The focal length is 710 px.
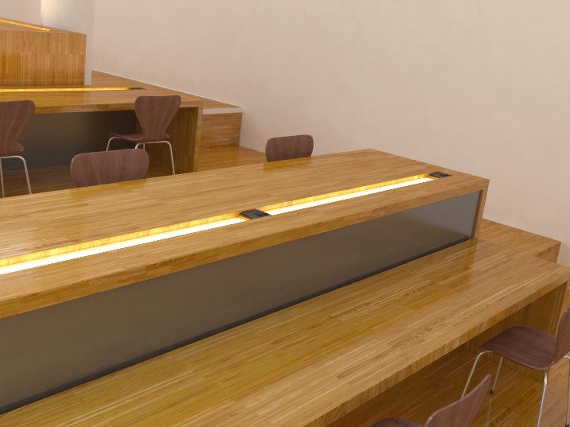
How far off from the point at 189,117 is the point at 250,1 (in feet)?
5.69

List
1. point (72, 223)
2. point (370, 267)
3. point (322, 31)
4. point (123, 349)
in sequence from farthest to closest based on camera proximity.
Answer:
1. point (322, 31)
2. point (370, 267)
3. point (72, 223)
4. point (123, 349)

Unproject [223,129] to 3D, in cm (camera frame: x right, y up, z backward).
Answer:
(-58, 79, -661)

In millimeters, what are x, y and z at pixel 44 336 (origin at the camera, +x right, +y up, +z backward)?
(-628, -321, -1842)

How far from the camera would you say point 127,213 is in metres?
2.46

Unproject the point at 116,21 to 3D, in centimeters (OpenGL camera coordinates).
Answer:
(-189, 216, -781)

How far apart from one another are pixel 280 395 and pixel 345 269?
3.07ft

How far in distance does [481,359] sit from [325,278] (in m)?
1.39

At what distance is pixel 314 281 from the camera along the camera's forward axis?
2739 millimetres

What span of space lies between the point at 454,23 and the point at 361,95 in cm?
99

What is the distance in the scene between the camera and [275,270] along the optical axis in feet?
8.29

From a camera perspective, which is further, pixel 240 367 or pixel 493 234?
pixel 493 234

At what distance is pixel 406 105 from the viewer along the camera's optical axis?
18.3 feet

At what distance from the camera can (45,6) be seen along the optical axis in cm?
560

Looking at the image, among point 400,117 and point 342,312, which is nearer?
point 342,312

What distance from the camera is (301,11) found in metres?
6.12

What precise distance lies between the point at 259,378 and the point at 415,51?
3.93 m

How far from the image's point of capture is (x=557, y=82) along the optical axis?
189 inches

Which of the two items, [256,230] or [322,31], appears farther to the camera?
[322,31]

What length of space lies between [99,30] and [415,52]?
4.15m

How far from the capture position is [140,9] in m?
7.51

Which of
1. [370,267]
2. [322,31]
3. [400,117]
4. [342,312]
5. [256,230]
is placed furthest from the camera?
[322,31]

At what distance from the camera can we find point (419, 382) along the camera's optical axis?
3449mm
